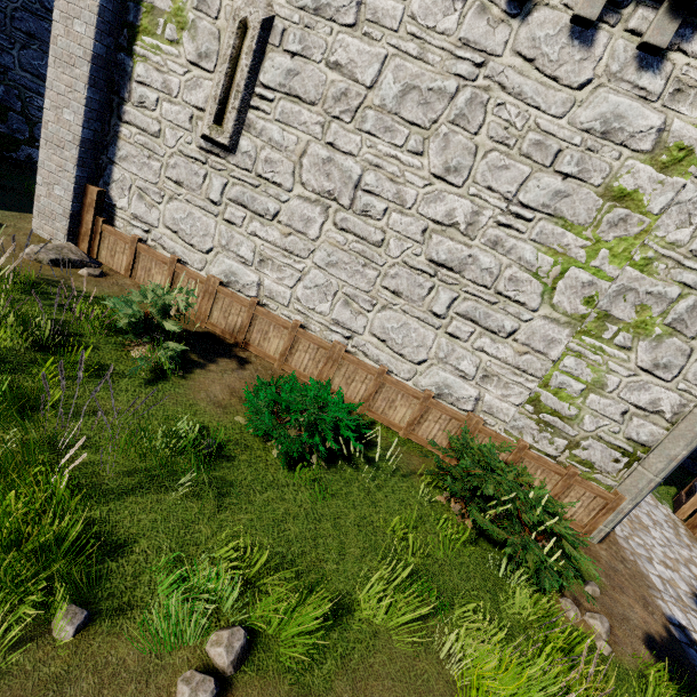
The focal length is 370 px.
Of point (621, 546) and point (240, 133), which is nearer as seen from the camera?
point (240, 133)

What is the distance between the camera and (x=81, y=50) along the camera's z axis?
6601 millimetres

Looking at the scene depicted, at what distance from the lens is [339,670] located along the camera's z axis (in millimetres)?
3488

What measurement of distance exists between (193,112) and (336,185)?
3.16m

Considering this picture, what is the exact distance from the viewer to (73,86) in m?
6.84

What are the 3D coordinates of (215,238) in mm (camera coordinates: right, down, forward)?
(-2788, -2311, 7572)

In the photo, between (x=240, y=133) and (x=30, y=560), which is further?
(x=240, y=133)

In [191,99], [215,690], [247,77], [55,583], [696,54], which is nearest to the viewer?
[215,690]

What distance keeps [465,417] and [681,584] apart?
17.5ft

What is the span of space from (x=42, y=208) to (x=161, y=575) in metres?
8.32

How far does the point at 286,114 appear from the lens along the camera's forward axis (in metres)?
6.55

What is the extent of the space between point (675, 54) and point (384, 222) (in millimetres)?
4562

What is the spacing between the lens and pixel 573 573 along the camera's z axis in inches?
192

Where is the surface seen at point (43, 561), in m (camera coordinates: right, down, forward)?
(-2.55, 1.78, 3.03)

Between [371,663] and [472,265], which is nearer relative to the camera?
[371,663]

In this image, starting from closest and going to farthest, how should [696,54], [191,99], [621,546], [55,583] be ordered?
[55,583], [696,54], [191,99], [621,546]

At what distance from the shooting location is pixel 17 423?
421cm

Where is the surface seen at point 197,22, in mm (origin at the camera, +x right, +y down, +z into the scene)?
(-2723, -5861, 6458)

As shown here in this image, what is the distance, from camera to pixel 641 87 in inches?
209

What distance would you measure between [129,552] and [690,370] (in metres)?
8.41

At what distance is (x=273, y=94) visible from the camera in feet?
21.3

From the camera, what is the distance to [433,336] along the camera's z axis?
23.2ft

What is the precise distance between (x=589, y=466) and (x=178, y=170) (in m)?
9.93
